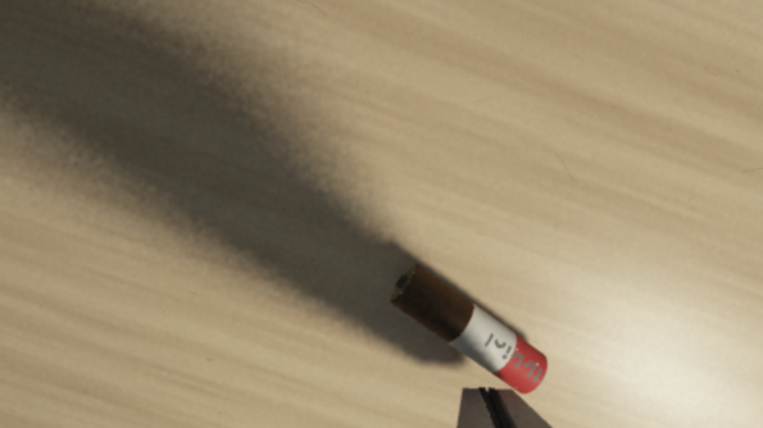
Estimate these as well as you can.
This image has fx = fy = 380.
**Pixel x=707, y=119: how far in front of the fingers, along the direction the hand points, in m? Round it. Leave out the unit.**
0.01

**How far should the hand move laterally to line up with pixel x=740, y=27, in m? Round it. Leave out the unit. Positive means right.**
+0.07

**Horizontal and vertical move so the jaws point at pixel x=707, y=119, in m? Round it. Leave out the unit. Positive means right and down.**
(+0.06, -0.08)

